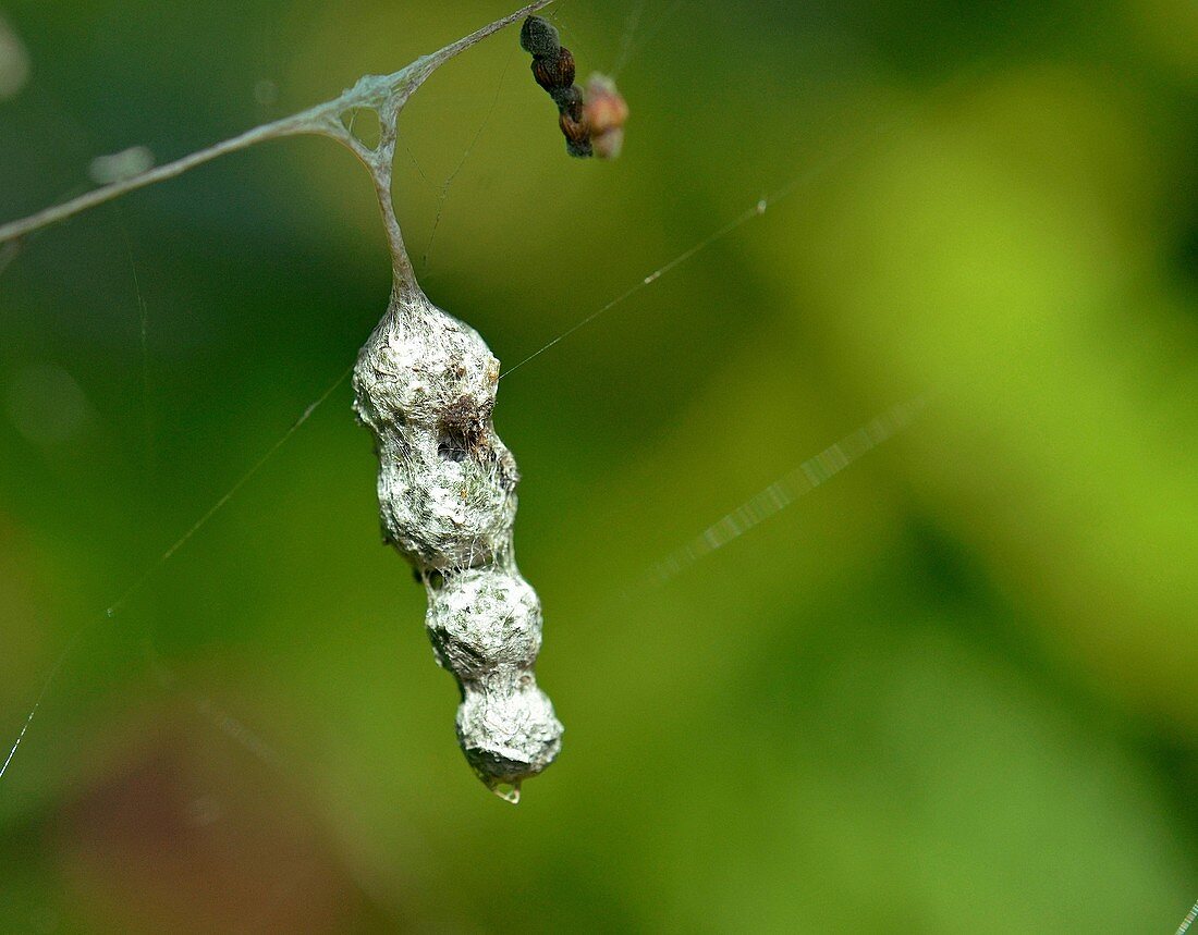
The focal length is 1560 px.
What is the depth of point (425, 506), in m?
0.090
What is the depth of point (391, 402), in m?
0.091
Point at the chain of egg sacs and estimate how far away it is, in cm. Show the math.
Pixel: (457, 527)
Edge pixels: (400, 290), (515, 800)
Span in pixels = √((515 - 400)² + (800 - 290)²) = 523 px
Physical span ≈ 3.1 cm
Distance = focal length · physical span / span in pixels = 1560 · 3.1 / 523 = 9.2 cm
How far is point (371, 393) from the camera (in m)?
0.091
